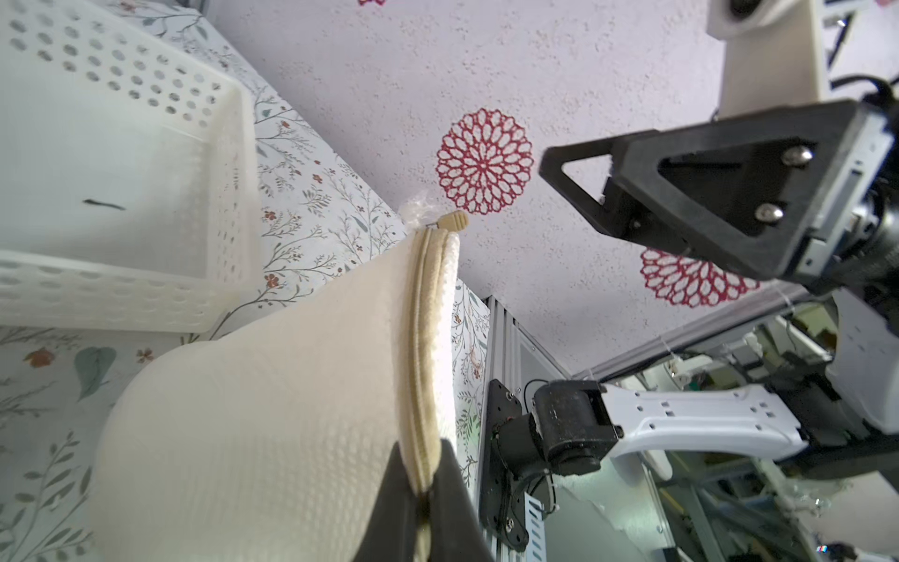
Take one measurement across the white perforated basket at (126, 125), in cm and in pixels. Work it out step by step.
Actual size ≈ 26.1 cm
Edge pixels: (130, 25), (130, 329)
Size in pixels = 329 − 25 = 304 px
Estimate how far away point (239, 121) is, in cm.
30.9
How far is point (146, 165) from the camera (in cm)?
29.5
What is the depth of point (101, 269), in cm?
18.3
